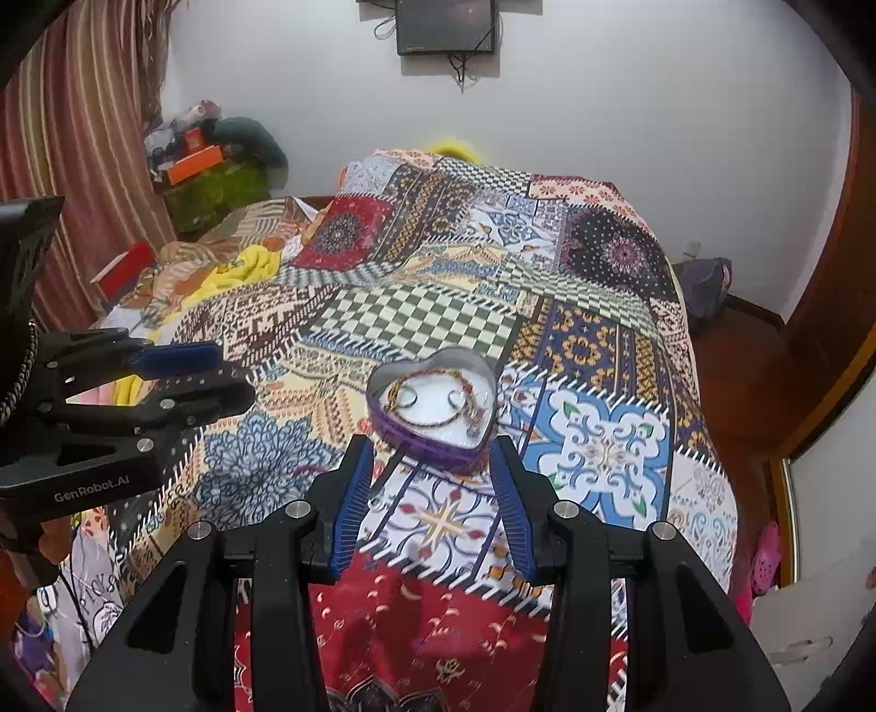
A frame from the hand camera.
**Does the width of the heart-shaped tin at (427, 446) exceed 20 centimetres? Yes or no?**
No.

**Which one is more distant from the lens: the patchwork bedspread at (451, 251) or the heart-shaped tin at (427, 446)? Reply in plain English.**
The patchwork bedspread is the more distant one.

